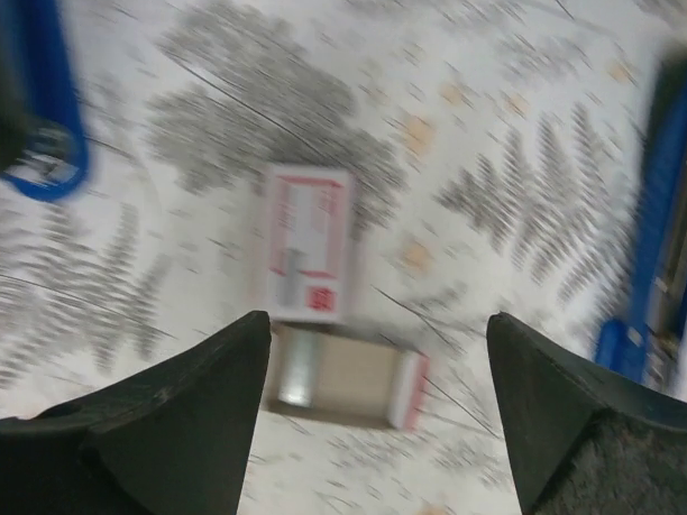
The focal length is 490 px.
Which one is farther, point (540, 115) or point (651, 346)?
point (540, 115)

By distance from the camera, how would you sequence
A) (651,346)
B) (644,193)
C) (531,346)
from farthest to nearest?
(644,193)
(651,346)
(531,346)

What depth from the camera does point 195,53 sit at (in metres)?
0.228

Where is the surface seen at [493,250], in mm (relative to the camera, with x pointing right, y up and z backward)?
(74, 3, -235)

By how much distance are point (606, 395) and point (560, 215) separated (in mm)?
175

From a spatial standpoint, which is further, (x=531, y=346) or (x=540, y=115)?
(x=540, y=115)

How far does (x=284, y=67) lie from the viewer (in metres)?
0.230

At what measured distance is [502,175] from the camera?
234 millimetres

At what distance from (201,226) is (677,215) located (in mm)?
219

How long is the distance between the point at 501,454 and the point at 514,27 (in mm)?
213

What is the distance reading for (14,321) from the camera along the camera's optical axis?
0.226 m

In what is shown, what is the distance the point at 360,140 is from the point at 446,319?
0.095m

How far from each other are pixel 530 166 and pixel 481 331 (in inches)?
3.36

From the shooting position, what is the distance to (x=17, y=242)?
22.6cm

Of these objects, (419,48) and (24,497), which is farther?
(419,48)

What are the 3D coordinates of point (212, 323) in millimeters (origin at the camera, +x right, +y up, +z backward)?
(-60, -31, -230)

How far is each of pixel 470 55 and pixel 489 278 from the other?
0.359 feet

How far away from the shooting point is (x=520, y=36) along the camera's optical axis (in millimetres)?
234

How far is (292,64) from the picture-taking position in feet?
0.754

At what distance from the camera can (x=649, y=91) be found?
0.237 meters

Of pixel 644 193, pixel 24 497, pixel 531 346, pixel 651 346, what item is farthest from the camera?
pixel 644 193

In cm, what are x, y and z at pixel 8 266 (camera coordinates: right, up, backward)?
(-14.8, -0.4, -22.6)

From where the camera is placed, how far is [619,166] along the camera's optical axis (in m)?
0.237
